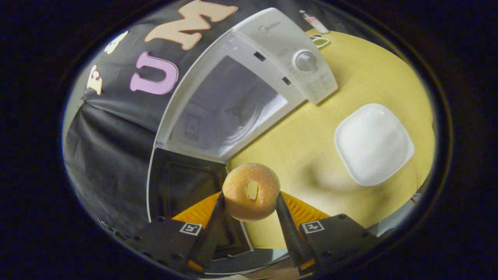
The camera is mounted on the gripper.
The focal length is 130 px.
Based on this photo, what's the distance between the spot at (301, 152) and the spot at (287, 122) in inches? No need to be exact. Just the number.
4
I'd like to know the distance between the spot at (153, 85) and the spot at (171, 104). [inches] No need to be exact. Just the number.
21
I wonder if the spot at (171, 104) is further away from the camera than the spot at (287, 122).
no
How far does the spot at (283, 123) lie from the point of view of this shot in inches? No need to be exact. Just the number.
13
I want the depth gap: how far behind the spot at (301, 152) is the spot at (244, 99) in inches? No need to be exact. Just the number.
5
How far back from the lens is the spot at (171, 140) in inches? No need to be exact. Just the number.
12
